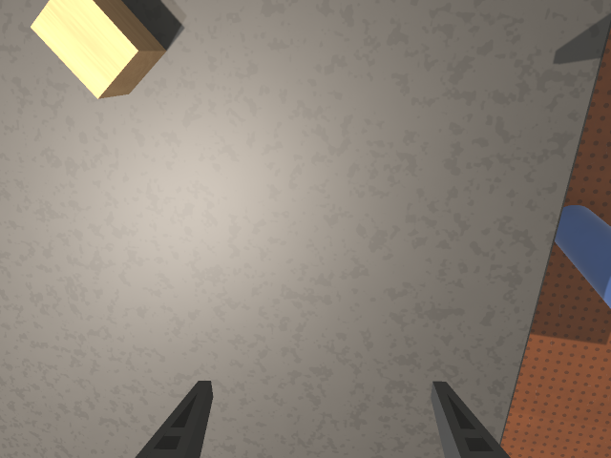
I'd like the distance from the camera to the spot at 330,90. 34cm or so.
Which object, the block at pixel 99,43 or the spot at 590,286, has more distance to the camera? The spot at 590,286 is the more distant one.
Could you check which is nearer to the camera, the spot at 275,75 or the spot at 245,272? It looks like the spot at 275,75 is nearer.
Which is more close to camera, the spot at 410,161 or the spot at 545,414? The closer one is the spot at 410,161.
